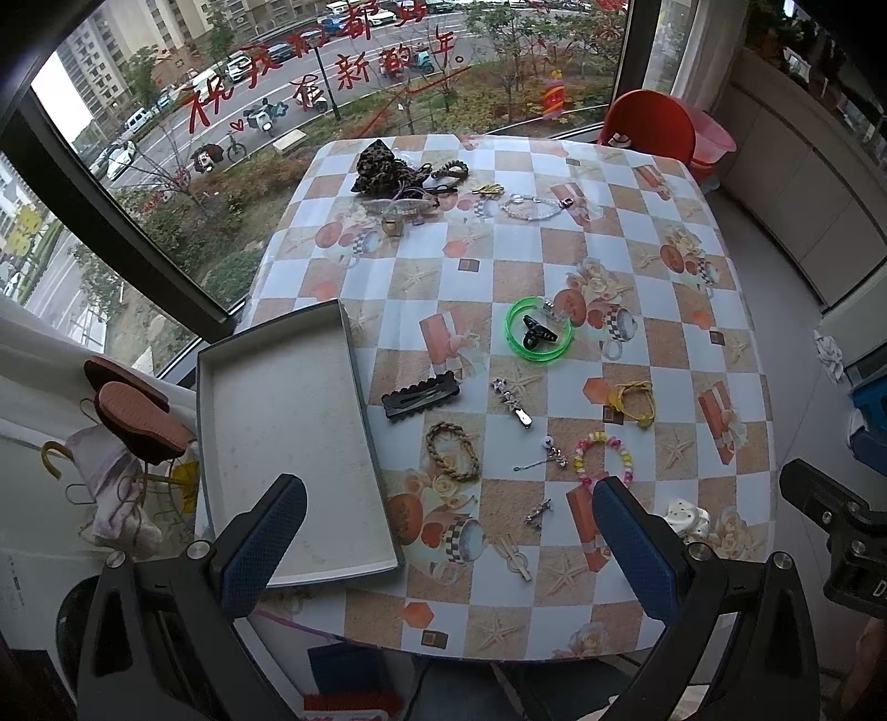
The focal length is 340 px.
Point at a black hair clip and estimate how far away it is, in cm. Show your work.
Location: (422, 397)
Opposite edges: (384, 410), (457, 381)
Span in pixels = sqrt((457 - 384)^2 + (410 - 381)^2) = 79 px
Physical span: about 8.2 cm
Distance = focal length * physical span / span in pixels = 340 * 8.2 / 79 = 35.3 cm
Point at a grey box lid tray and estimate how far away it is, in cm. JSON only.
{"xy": [289, 433], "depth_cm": 34.8}
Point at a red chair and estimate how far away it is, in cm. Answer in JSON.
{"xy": [652, 125], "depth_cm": 72.7}
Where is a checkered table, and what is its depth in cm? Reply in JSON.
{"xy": [555, 261], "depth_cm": 40.6}
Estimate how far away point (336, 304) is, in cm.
36.6
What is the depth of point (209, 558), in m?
0.06
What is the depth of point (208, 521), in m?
0.29
